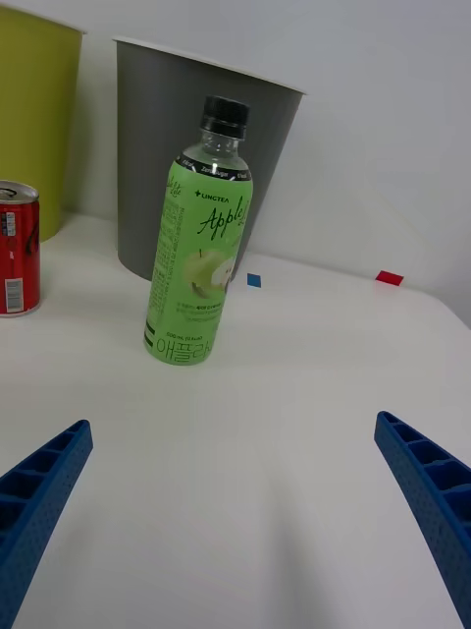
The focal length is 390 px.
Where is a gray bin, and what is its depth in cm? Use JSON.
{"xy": [159, 103], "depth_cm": 34.4}
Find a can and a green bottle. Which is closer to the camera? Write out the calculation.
Can: at (19, 208), depth ≈ 29.3 cm
Green bottle: at (208, 198), depth ≈ 25.7 cm
Comparison: 25.7 < 29.3
Answer: green bottle
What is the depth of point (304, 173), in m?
0.549
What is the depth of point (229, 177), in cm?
25.6
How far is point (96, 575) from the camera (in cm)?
18.7
